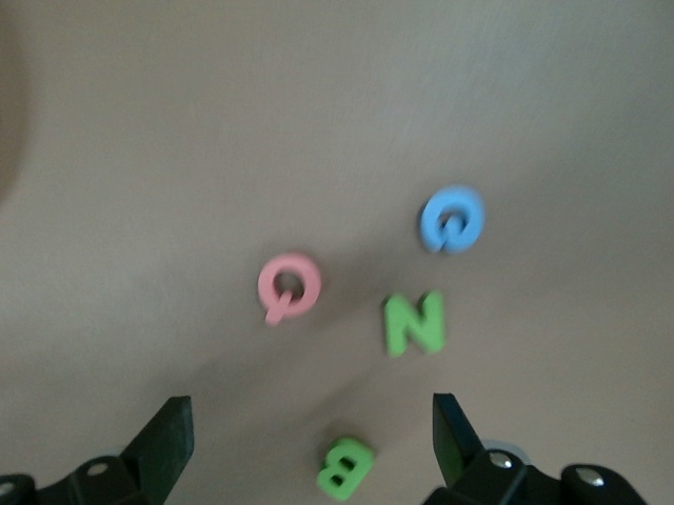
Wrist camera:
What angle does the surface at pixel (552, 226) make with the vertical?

90 deg.

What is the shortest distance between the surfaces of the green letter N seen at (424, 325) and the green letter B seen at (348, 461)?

5.3 cm.

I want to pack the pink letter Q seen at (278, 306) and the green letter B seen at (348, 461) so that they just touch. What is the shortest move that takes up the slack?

7.4 cm.

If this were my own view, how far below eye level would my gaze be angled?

84 deg.

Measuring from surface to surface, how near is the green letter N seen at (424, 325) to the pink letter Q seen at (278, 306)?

3.5 cm.

